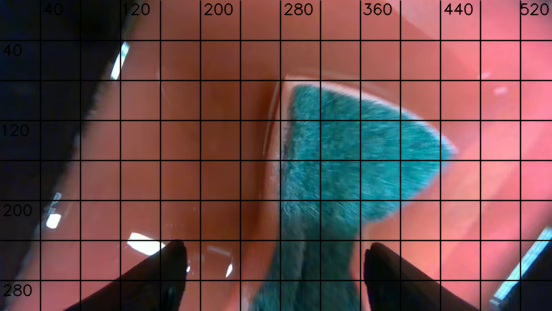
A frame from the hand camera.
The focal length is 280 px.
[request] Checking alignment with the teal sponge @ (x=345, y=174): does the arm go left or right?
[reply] Right
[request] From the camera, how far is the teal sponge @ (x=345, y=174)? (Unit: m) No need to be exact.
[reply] 0.10 metres
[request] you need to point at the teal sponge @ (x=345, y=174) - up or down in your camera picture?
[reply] Up
